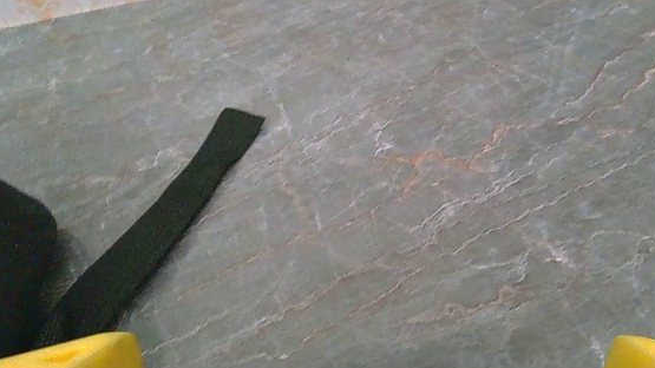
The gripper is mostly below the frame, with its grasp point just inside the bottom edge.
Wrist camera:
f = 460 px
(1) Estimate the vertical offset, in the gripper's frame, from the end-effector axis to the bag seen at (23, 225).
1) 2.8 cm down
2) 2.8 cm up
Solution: 1) 2.8 cm down
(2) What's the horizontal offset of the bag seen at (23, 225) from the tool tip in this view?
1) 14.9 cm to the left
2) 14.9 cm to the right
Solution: 1) 14.9 cm to the left
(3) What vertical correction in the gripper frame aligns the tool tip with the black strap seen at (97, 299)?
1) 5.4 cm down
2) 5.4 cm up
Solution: 1) 5.4 cm down
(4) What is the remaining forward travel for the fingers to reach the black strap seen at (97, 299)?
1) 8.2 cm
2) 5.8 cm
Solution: 1) 8.2 cm
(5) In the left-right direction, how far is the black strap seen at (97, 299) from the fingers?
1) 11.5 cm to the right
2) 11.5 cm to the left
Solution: 2) 11.5 cm to the left
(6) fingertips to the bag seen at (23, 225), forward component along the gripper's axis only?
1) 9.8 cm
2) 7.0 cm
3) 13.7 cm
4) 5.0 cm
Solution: 1) 9.8 cm
